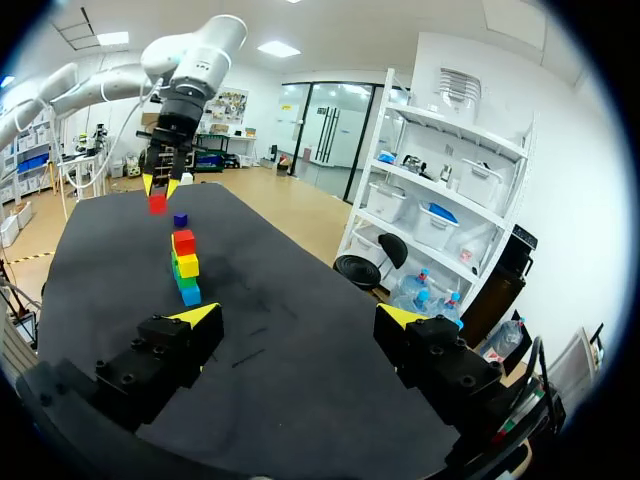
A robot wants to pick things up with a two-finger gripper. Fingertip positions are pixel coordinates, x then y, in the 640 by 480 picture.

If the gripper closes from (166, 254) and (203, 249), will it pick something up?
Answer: Yes

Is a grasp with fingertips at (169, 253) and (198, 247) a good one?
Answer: Yes

